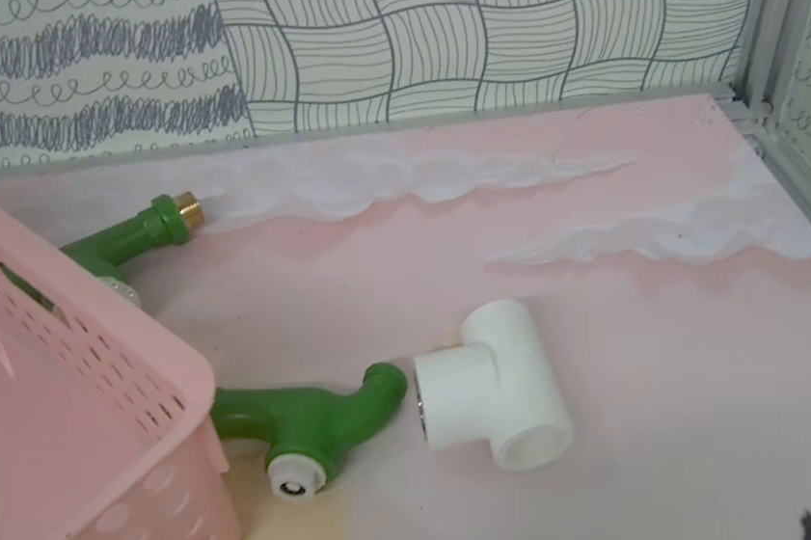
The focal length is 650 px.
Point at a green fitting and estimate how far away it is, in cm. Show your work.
Pixel: (308, 424)
Opposite edges: (307, 387), (323, 485)
Apparent span = sqrt((323 - 307)**2 + (485 - 387)**2) = 99 px
Actual span ~ 4.0 cm
Distance = focal length * actual span / apparent span = 650 * 4.0 / 99 = 26.3 cm
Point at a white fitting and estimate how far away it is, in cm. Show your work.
Pixel: (488, 389)
Opposite edges: (422, 419), (552, 370)
Apparent span = sqrt((552 - 422)**2 + (419 - 370)**2) = 139 px
Actual span ~ 5.7 cm
Distance = focal length * actual span / apparent span = 650 * 5.7 / 139 = 26.7 cm
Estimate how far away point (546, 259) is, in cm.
37.6
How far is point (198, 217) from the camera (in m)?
0.391
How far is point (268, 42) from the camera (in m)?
0.478
